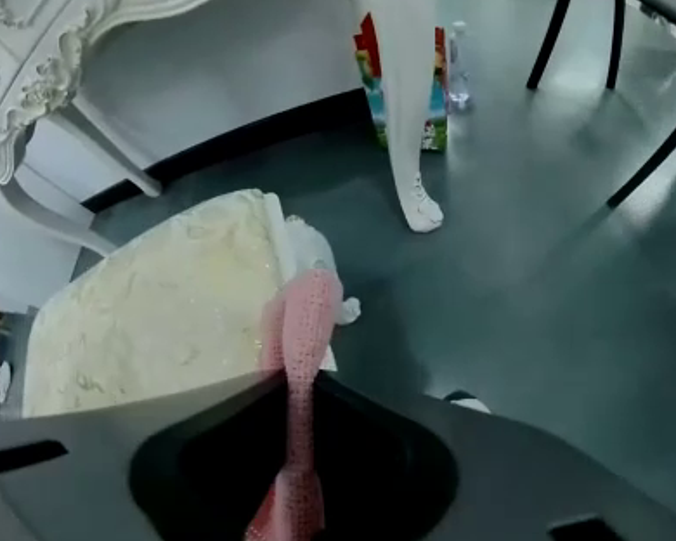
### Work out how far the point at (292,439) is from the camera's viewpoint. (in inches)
4.0 inches

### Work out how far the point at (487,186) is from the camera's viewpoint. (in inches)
21.6 inches

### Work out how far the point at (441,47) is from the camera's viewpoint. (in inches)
14.6 inches

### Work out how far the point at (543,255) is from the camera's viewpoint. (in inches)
18.4 inches

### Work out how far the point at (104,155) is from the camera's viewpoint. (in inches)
24.6 inches

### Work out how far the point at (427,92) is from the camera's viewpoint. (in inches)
10.8 inches

